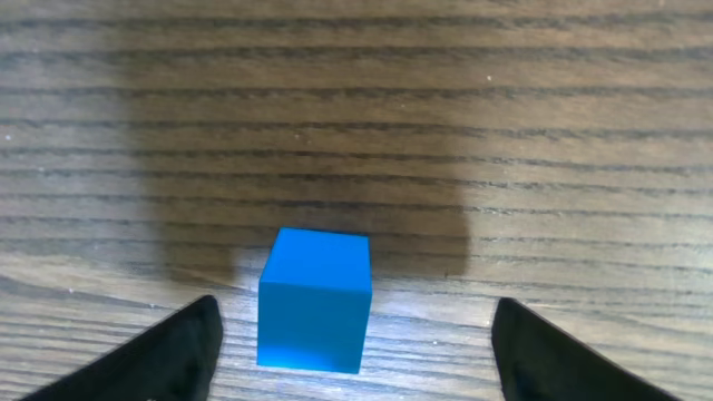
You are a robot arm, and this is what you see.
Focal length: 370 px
lens-to-point at [467, 251] distance (centimetres): 11
depth of the point at [555, 65] (centimetres): 9
the point at [186, 233] z distance from camera (centimetres): 11
the point at [605, 148] depth value (centimetres): 10
camera range to the point at [661, 188] (centimetres): 10
